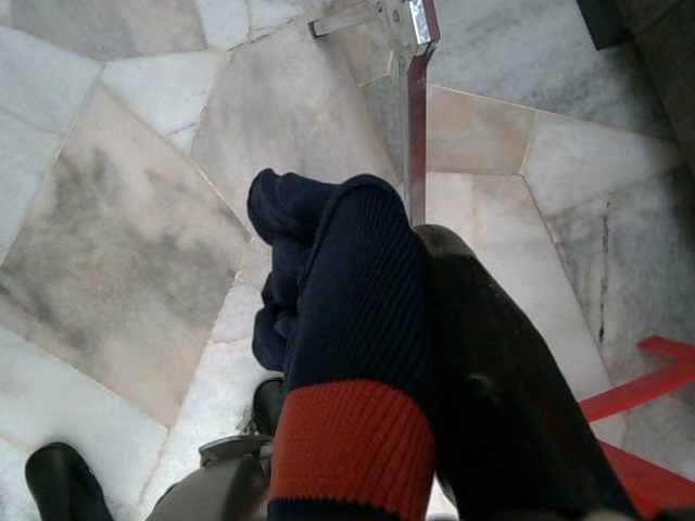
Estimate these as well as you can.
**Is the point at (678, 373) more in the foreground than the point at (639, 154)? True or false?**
True.

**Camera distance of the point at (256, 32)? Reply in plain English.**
The camera is separated from the point at (256, 32) by 70 cm.

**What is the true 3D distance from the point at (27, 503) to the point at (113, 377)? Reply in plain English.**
The direct distance between the point at (27, 503) and the point at (113, 377) works out to 19 cm.

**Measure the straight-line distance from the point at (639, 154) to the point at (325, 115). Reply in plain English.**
The distance of the point at (639, 154) from the point at (325, 115) is about 54 cm.

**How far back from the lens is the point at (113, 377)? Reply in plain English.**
Looking through the camera, the point at (113, 377) is about 62 cm away.

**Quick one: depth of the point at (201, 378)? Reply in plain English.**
Seen from the camera, the point at (201, 378) lies at a depth of 63 cm.

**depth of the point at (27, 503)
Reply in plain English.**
The point at (27, 503) lies at roughly 59 cm from the camera.

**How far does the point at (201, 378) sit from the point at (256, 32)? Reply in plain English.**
From the point at (256, 32) to the point at (201, 378) it is 54 cm.

